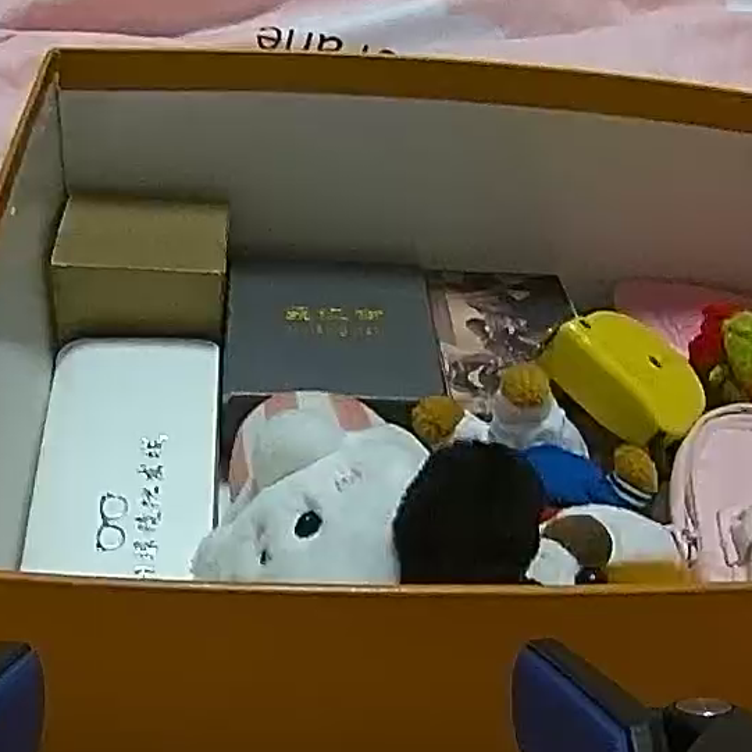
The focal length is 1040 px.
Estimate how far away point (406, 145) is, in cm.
32.2
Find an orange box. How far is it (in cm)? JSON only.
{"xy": [274, 709], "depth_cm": 19.7}
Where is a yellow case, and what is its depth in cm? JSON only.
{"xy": [623, 374], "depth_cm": 28.3}
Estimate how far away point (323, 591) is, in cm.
17.1
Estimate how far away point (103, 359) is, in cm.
31.9
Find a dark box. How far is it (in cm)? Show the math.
Position in the image: (325, 332)
Endpoints: (221, 360), (441, 360)
Apparent span = 441 − 221 = 220 px
Real span ≈ 6.8 cm
Distance = focal length × real span ÷ apparent span = 1040 × 6.8 ÷ 220 = 32.1 cm
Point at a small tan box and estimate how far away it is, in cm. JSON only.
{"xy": [138, 268], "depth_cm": 31.1}
